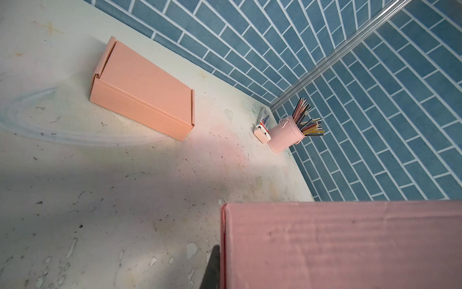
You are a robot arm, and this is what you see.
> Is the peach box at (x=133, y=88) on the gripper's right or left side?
I'd say left.
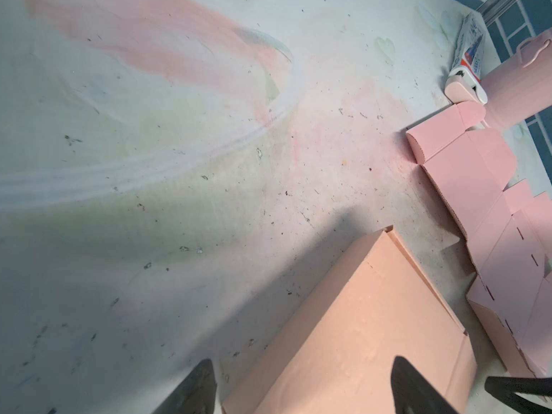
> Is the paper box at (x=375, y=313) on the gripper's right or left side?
I'd say right.
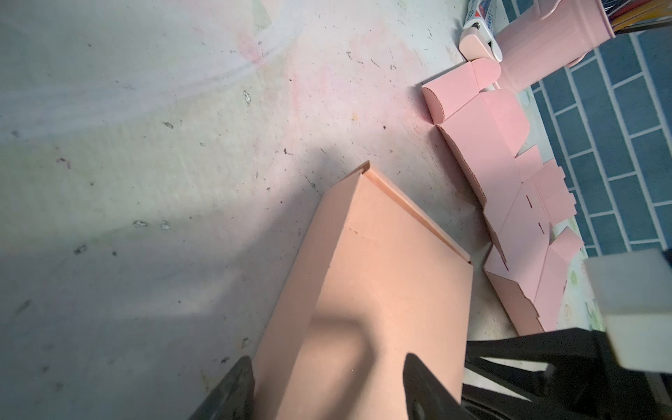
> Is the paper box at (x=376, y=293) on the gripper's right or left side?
I'd say right.
